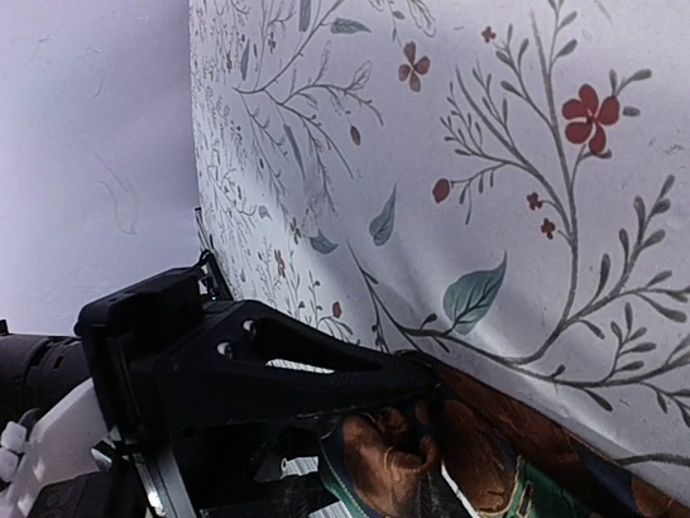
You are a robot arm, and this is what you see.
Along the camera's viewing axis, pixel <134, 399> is 12 centimeters out.
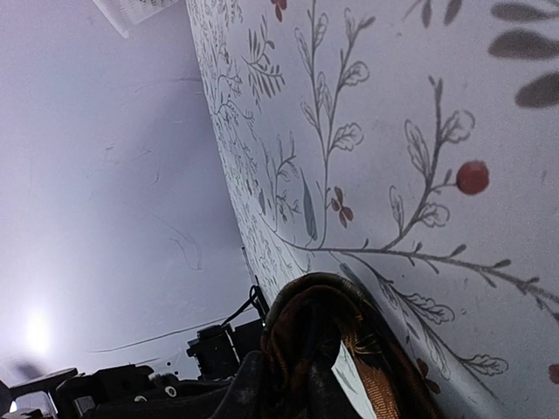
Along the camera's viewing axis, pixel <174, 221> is 58 centimeters out.
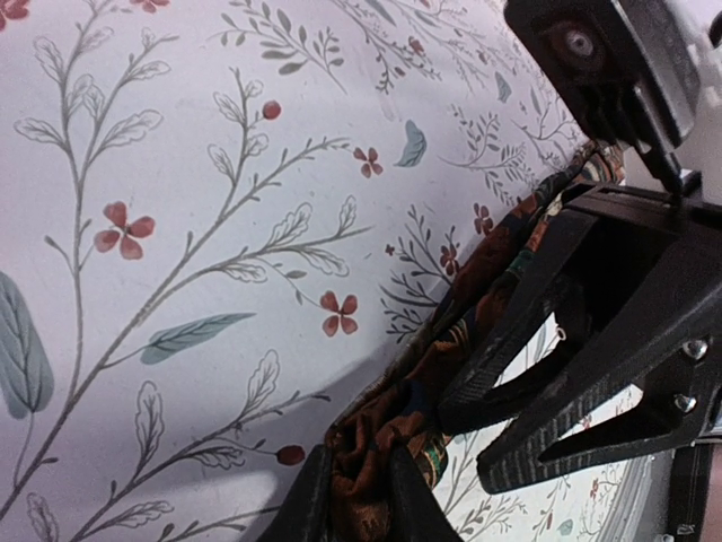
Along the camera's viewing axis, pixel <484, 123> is 20 centimeters out.
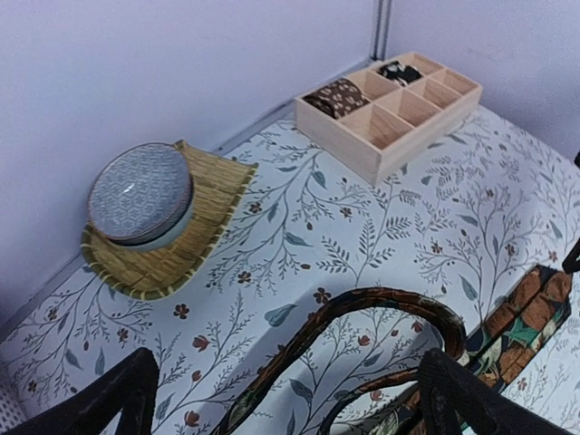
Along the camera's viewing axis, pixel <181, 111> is 37 centimeters out.
